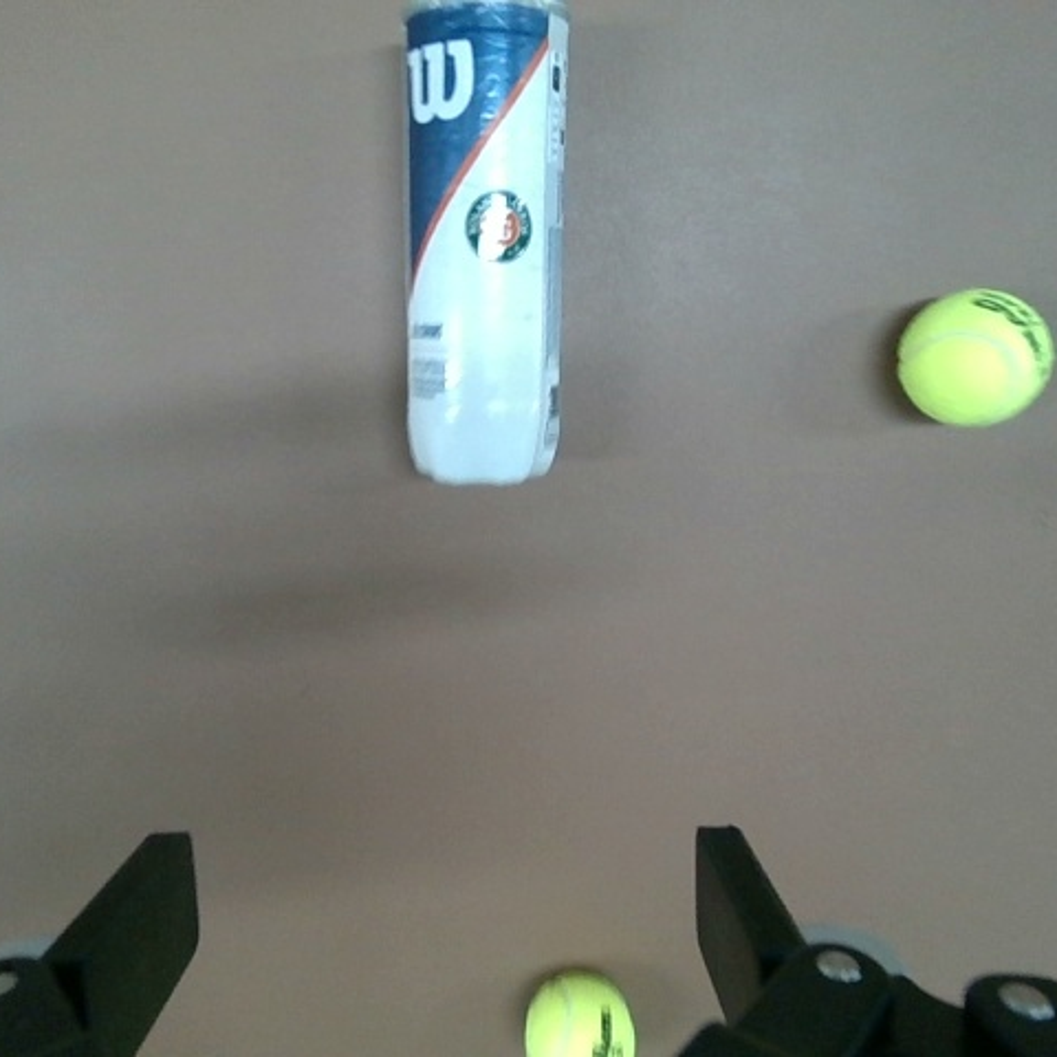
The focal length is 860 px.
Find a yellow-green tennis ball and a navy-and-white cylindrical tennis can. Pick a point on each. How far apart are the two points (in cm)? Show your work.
Yellow-green tennis ball: pixel (974, 353), depth ≈ 40.2 cm
Navy-and-white cylindrical tennis can: pixel (485, 60), depth ≈ 35.5 cm
Offset across the image ≈ 25.8 cm
Depth offset = 40.2 − 35.5 = 4.7 cm
Distance = √(offset across the image² + depth offset²) = √(25.8² + 4.7²) = 26.2 cm
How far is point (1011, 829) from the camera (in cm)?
52.9
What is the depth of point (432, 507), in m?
0.474
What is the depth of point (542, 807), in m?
0.523
